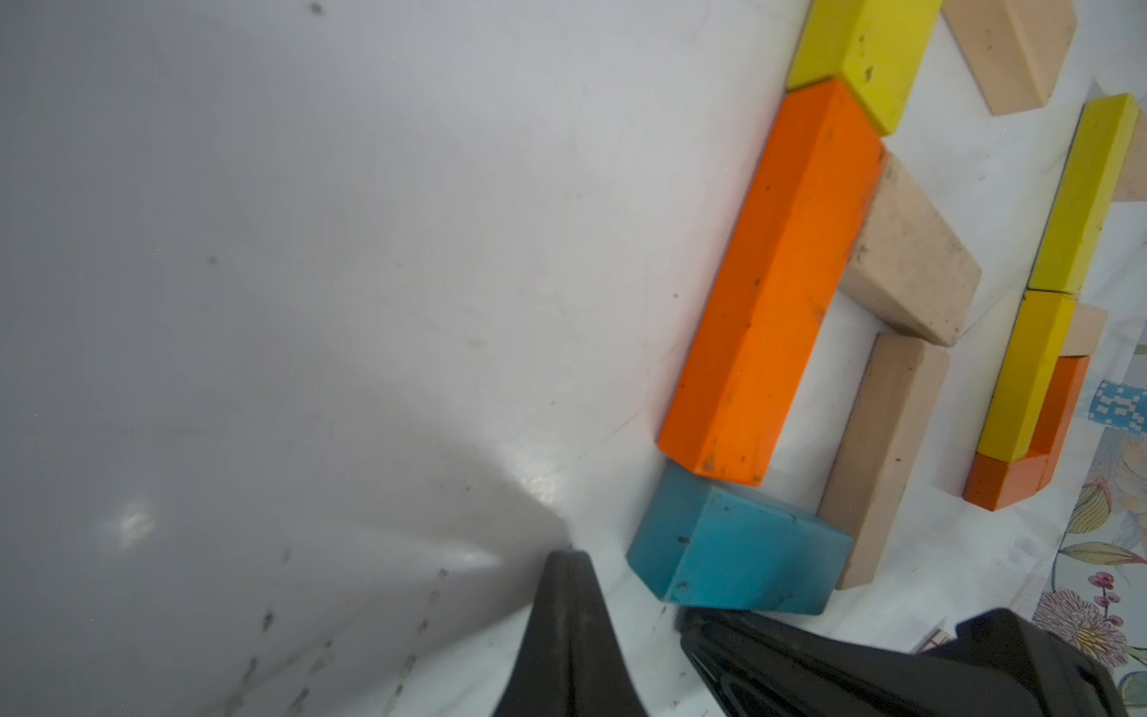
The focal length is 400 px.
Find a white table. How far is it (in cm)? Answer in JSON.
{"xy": [310, 310], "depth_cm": 6.1}
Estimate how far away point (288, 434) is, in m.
0.063
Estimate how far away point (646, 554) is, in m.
0.103
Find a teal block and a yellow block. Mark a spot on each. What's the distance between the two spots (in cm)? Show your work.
Teal block: pixel (738, 558), depth ≈ 10.7 cm
Yellow block: pixel (864, 55), depth ≈ 8.8 cm
Offset in the image plane ≈ 11.4 cm
Depth offset = 10.7 - 8.8 = 1.9 cm
Straight-line distance = sqrt(offset in the image plane^2 + depth offset^2) = sqrt(11.4^2 + 1.9^2) = 11.6 cm
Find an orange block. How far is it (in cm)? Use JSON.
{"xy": [776, 291], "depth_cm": 9.2}
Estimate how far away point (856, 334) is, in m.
0.141
